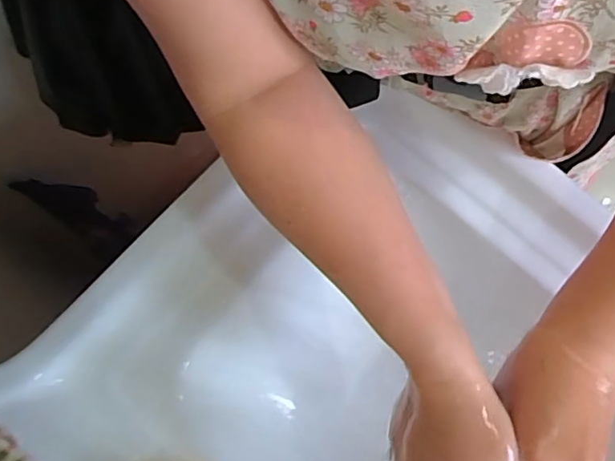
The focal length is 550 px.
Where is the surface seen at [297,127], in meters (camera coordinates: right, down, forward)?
(-0.005, -0.058, 0.304)

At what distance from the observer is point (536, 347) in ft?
1.05

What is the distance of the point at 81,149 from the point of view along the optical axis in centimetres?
98.6

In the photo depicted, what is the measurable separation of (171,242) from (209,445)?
18.2 cm

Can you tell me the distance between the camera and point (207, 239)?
0.47m

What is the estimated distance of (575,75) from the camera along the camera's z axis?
0.25 m

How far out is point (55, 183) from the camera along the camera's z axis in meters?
0.97

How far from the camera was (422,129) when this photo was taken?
464 mm

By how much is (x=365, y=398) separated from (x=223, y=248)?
9.05 inches

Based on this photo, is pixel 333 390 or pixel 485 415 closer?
pixel 485 415

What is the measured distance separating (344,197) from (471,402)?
13.2cm

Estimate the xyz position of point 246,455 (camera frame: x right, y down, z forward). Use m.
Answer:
(-0.054, 0.205, 0.513)

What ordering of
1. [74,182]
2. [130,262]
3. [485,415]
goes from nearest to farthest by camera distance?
[485,415]
[130,262]
[74,182]

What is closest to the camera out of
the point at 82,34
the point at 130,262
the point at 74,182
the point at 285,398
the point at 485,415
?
the point at 485,415

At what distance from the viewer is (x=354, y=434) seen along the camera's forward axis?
56.7cm

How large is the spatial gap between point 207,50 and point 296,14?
46 mm

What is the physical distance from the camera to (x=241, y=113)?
0.30 metres

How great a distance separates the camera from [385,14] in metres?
0.23

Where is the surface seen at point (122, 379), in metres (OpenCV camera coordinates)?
(-0.148, 0.120, 0.463)

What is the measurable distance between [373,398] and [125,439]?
0.25 meters

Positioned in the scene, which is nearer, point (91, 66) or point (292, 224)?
point (292, 224)

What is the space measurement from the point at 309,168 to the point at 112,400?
10.85 inches

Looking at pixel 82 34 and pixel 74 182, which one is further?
pixel 74 182
